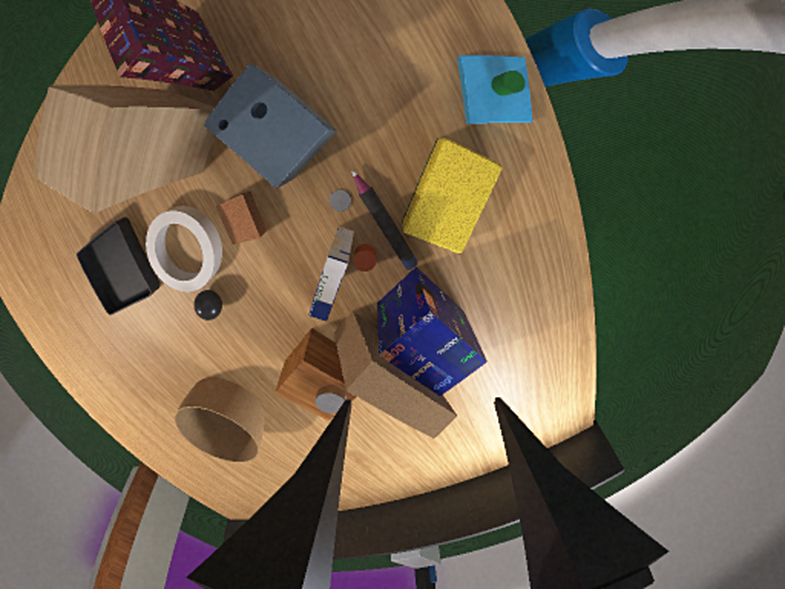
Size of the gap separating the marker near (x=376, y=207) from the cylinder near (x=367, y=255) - 2cm
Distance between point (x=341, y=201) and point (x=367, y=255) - 7cm
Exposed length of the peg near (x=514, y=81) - 3cm
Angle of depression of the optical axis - 61 degrees
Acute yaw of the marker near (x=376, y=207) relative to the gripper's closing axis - 61 degrees
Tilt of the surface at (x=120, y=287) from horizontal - 0 degrees
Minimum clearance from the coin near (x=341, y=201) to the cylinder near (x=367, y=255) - 4cm
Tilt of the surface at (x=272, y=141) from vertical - 90 degrees
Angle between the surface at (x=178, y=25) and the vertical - 0 degrees
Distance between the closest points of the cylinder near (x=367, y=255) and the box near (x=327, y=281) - 1cm
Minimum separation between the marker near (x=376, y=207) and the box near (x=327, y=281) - 3cm
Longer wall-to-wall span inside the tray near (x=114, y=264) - 13cm
